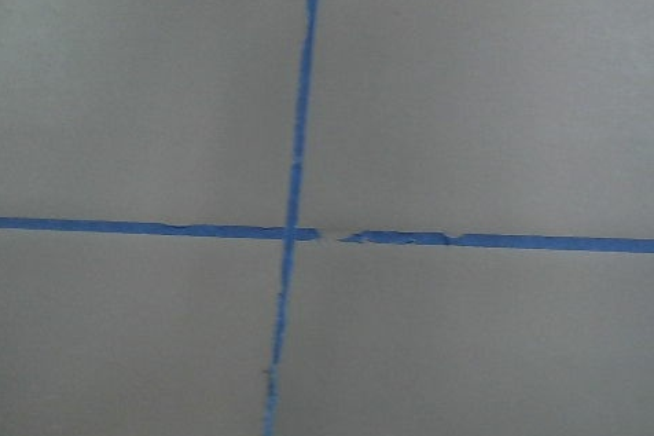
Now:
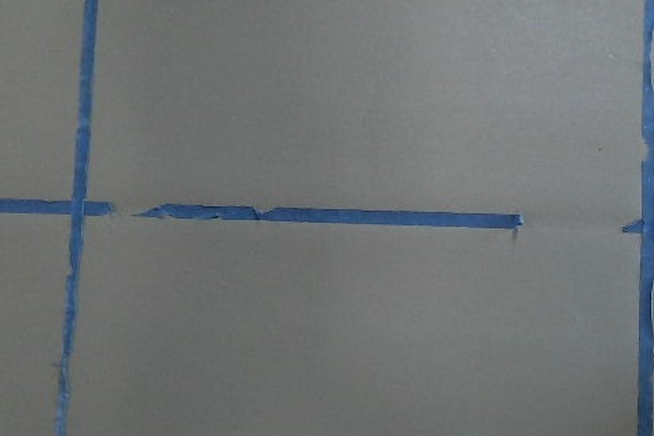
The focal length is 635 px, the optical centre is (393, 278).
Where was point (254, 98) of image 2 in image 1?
[446, 136]
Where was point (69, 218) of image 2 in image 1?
[281, 242]
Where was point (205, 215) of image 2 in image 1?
[400, 240]
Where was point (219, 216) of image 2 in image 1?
[412, 241]
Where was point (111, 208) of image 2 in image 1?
[318, 234]
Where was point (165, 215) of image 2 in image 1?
[365, 240]
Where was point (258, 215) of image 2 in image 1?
[449, 240]
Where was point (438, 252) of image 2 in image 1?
[620, 276]
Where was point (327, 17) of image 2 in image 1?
[513, 62]
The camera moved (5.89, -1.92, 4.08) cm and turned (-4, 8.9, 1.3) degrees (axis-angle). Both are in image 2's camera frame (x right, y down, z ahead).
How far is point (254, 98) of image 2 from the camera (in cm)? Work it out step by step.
Same point in image 1: (446, 136)
Lens distortion: small
Corrected for the turn = (446, 136) rotated by (4, -8.9, -1.3) degrees = (343, 89)
Disparity in x = 343 - 254 = 89 px
Pixels from centre = 343 - 393 = -50 px
Depth = (focal length * move right - pixels from centre * move ahead) / disparity = (635 * 5.89 - (-50) * 4.08) / 89 = (3740.15 - (-204)) / 89 = 3944.15 / 89 = 44.3 cm
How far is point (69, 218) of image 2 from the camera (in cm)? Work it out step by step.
Same point in image 1: (281, 242)
Lens distortion: small
Corrected for the turn = (281, 242) rotated by (4, -8.9, -1.3) degrees = (173, 199)
Disparity in x = 173 - 69 = 104 px
Pixels from centre = 173 - 393 = -220 px
Depth = (focal length * move right - pixels from centre * move ahead) / disparity = (635 * 5.89 - (-220) * 4.08) / 104 = (3740.15 - (-897.6)) / 104 = 4637.75 / 104 = 44.6 cm
